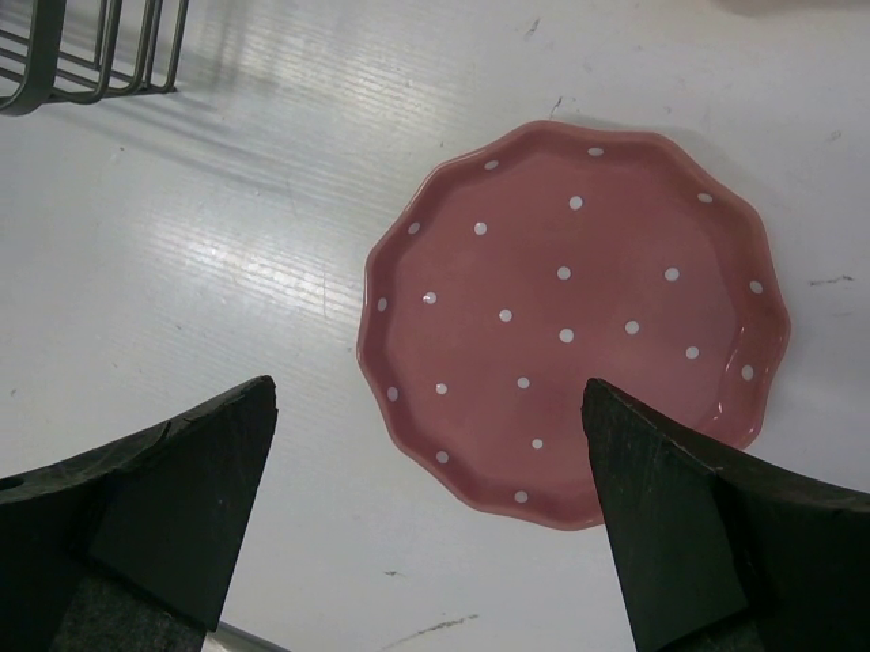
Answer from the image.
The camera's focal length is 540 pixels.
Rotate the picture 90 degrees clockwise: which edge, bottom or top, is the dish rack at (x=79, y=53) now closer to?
top
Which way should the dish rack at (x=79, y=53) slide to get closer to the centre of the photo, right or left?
right
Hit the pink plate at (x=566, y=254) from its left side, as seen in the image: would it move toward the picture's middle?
no
